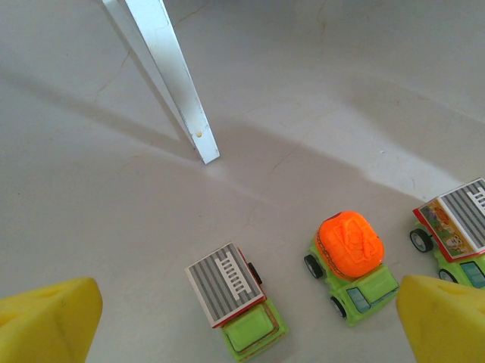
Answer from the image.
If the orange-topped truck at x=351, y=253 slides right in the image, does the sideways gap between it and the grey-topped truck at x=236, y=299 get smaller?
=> No.
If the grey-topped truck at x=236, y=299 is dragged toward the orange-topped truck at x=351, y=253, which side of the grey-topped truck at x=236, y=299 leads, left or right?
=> Right.
